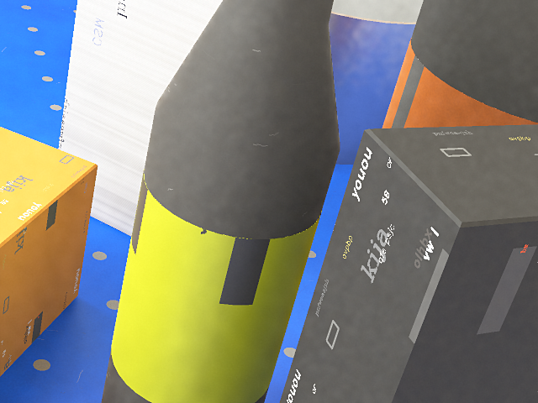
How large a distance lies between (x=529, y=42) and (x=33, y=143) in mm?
205

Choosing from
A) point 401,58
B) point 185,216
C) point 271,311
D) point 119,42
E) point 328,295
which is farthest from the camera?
point 401,58

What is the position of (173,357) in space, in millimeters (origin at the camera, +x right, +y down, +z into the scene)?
(-32, 52, 326)

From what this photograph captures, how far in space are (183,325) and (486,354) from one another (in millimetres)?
111

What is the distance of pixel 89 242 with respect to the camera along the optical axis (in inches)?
18.79

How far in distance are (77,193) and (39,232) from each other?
29mm

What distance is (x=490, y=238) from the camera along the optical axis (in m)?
0.218

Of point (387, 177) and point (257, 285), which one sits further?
point (257, 285)

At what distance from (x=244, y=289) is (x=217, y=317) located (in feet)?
0.045

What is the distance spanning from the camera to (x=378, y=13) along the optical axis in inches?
27.65

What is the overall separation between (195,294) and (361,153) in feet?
0.302

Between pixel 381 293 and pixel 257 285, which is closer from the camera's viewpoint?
pixel 381 293

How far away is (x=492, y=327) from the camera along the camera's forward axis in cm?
23.8

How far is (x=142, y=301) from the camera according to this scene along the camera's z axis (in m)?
0.325

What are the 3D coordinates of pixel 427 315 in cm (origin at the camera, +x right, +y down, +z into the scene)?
(3.6, 2.6, 22.4)

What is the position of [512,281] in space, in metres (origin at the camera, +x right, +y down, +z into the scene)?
(0.057, 0.019, 0.231)

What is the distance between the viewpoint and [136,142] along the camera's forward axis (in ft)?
1.520

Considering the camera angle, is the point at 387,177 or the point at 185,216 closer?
the point at 387,177

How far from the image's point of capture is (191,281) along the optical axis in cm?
31.0

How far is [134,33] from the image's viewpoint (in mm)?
440

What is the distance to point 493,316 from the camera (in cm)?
23.5

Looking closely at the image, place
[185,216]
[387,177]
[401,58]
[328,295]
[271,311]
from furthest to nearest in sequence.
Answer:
1. [401,58]
2. [271,311]
3. [185,216]
4. [328,295]
5. [387,177]

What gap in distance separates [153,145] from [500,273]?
0.407 ft
